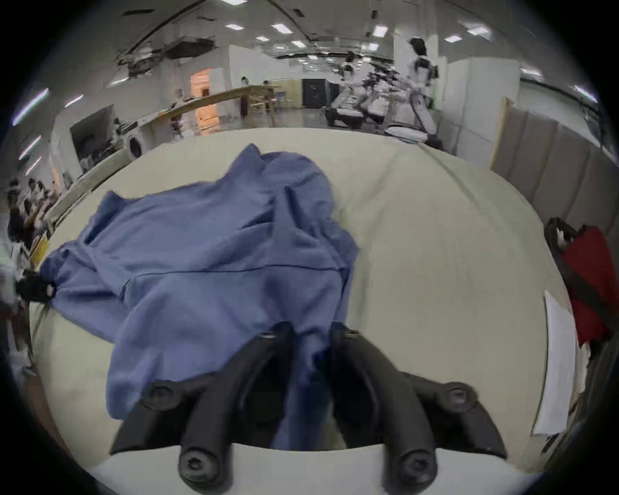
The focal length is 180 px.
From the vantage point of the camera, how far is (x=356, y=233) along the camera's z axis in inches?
7.73

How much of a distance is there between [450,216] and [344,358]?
273mm

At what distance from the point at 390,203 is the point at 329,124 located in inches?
139.48

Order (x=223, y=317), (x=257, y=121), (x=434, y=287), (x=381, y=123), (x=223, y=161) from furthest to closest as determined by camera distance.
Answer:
(x=257, y=121)
(x=381, y=123)
(x=223, y=161)
(x=434, y=287)
(x=223, y=317)

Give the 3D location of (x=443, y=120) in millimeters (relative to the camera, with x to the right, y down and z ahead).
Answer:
(2390, -2274, 2156)

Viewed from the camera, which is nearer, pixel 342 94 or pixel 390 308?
pixel 390 308

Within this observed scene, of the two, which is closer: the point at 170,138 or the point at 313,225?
the point at 313,225

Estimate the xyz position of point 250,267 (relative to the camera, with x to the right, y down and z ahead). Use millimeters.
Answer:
(-50, 16, 149)

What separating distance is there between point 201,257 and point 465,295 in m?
0.26

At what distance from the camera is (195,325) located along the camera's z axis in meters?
0.11

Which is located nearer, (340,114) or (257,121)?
(340,114)

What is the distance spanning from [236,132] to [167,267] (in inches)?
32.28

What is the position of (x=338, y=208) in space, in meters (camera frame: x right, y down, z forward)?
(0.037, -0.051, 0.228)

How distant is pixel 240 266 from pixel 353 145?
0.48m

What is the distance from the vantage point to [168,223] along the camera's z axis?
204mm

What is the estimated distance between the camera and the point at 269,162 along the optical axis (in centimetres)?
28.5

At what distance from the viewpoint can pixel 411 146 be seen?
536 mm

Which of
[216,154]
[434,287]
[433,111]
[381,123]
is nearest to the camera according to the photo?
[434,287]

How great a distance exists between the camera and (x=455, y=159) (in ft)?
1.58

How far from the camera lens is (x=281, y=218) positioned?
0.17m

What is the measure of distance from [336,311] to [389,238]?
11.0 cm

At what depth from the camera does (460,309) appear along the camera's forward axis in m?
0.13

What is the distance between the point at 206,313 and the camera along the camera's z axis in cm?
11.8
